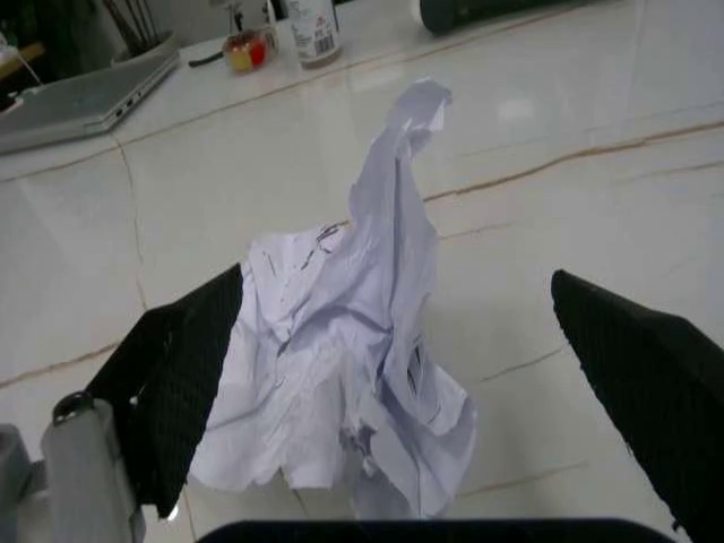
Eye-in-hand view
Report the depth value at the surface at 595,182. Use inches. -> 8.6in, roughly.
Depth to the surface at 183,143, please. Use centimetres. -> 40.9cm, roughly.
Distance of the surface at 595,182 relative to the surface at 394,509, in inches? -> roughly 7.4in
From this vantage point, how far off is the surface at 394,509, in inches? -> I'd estimate 5.1in.
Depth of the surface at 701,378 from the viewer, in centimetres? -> Somewhere near 7.1cm.
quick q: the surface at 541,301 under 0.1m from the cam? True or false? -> False
